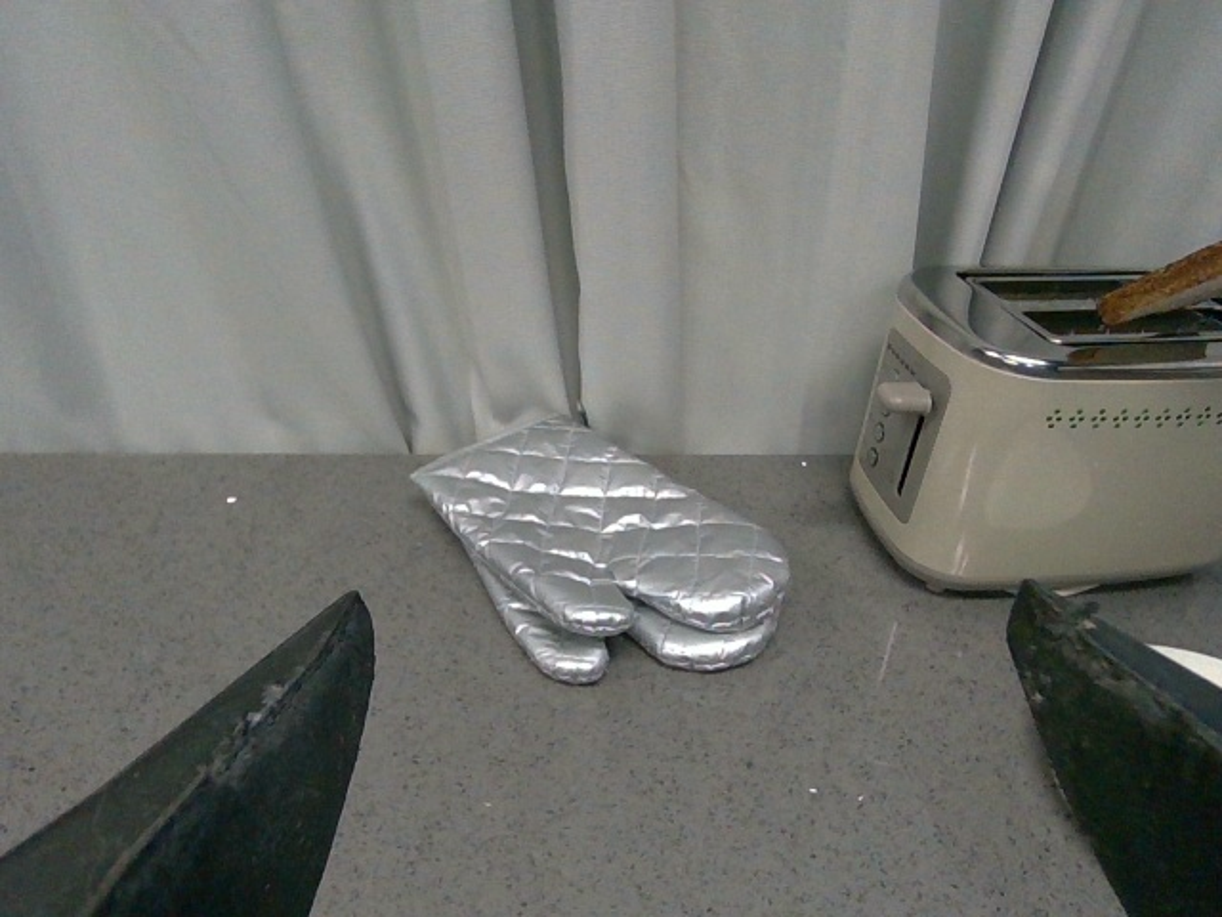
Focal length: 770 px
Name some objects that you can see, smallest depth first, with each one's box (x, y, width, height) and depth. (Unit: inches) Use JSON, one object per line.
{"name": "toasted bread slice", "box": [1098, 241, 124, 86], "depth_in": 16.4}
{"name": "beige toaster", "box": [850, 267, 372, 323], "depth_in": 17.6}
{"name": "silver oven mitt", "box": [472, 558, 305, 126], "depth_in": 18.0}
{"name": "silver oven mitt", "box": [412, 418, 377, 218], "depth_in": 21.3}
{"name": "white curtain", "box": [0, 0, 1222, 453], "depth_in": 22.8}

